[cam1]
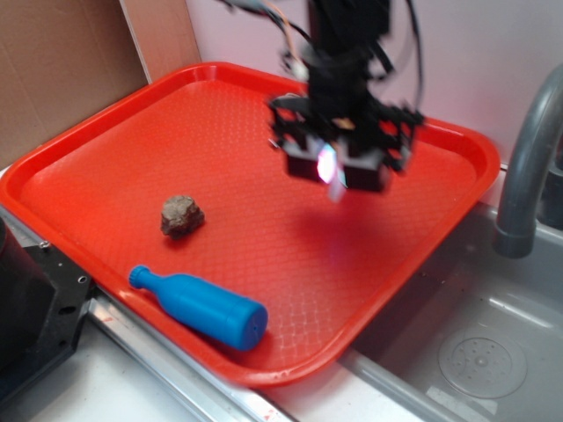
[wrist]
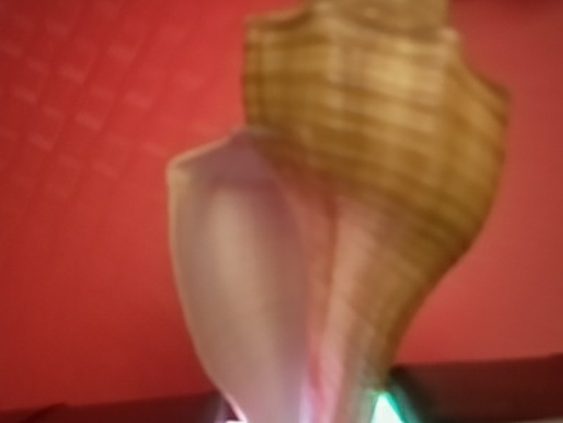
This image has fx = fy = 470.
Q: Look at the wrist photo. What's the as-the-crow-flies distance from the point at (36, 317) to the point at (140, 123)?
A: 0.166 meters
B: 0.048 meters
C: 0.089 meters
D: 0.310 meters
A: B
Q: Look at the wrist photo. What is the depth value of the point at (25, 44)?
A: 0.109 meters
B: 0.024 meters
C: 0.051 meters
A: A
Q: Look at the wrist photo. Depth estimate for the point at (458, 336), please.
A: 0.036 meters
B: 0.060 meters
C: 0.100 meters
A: C
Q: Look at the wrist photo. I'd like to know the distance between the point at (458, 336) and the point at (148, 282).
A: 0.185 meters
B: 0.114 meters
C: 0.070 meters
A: C
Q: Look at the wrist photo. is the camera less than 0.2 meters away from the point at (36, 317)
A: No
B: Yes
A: B
